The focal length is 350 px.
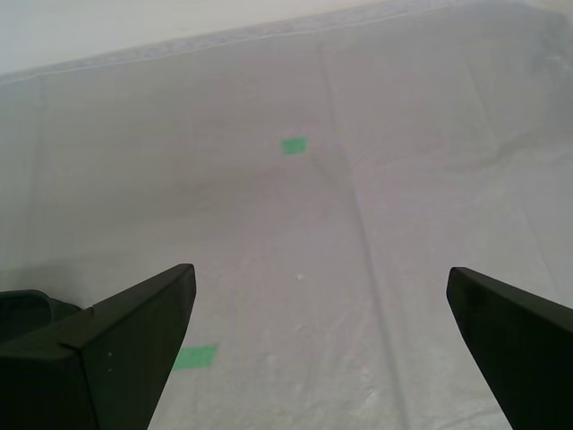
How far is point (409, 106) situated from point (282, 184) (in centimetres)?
18.0

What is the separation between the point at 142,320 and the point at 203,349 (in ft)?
0.913

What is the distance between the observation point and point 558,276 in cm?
33.9

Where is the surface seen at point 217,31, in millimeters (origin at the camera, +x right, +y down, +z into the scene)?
(-102, -250, 461)

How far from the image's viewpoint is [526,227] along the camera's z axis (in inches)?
14.06

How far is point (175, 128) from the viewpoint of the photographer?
41.7 cm

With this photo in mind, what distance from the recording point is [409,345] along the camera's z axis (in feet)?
1.058

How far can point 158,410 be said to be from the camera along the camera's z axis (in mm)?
312

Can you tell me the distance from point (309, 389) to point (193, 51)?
1.402 feet

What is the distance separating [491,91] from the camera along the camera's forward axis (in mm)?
412

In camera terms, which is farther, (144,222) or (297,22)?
(297,22)

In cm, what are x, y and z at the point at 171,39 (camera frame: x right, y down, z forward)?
(-16.2, -23.8, 45.9)

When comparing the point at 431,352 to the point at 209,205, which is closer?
the point at 431,352

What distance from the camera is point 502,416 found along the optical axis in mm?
301

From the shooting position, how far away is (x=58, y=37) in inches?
16.75

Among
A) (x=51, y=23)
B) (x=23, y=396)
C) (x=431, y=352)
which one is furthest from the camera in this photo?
(x=51, y=23)

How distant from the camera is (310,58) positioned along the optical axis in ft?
1.451

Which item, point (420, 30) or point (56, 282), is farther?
point (420, 30)

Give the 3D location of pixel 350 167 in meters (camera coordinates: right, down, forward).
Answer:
(0.064, -0.056, 0.387)

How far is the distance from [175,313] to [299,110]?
14.23 inches

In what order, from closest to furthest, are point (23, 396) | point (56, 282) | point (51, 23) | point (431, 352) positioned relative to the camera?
point (23, 396) → point (431, 352) → point (56, 282) → point (51, 23)

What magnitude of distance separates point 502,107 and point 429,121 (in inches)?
3.52

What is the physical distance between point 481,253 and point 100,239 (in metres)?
0.400
